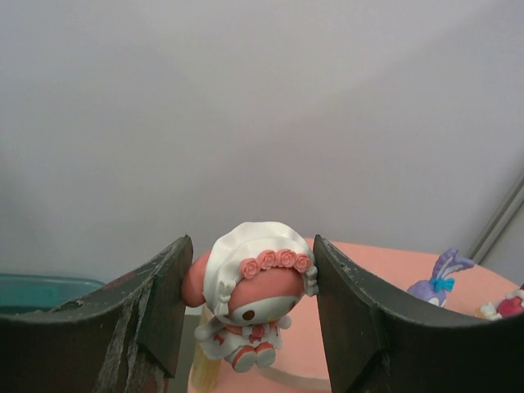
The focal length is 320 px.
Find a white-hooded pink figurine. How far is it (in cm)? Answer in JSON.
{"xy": [257, 272], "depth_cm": 11.7}
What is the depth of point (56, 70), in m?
0.46
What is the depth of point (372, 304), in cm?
7.5
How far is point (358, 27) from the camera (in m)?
0.48
